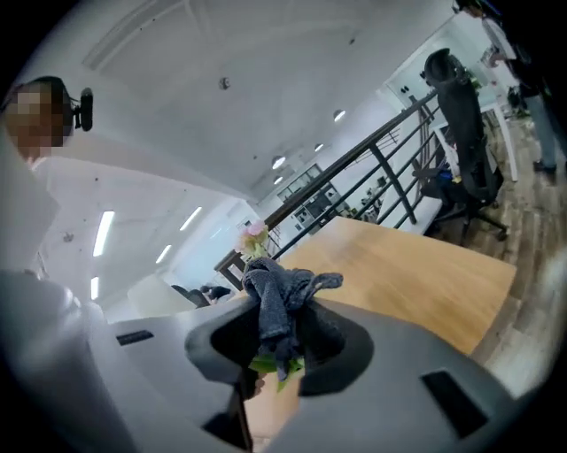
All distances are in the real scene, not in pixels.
<question>Compute the norm of the vector from point (388, 253) to point (242, 212). Tell me briefly.</question>
<answer>About 5.43 m.</answer>
<question>Give me the depth of point (234, 201). Tell me briefly.</question>
<answer>5.24 m from the camera.</answer>
<question>I want to know how far point (166, 200) is from the camera. Tell me briefly.</question>
<answer>Somewhere near 3.28 m.</answer>
<question>Does point (221, 212) or point (388, 253) sit farther from the camera? Tell me briefly.</question>
<answer>I'd go with point (221, 212).</answer>
<question>distance from camera to point (190, 240)? Tell me briefly.</question>
<answer>It's roughly 5.14 m from the lens.</answer>
<question>Depth to point (239, 225), please. Tell me briefly.</question>
<answer>The camera is 5.28 m from point (239, 225).</answer>
<question>How far away does point (242, 212) sit from the point where this was shot? Tell me briefly.</question>
<answer>Somewhere near 5.31 m.</answer>
<question>How far is point (239, 225) from point (190, 240)? Tell me briefly.</question>
<answer>roughly 2.33 m</answer>
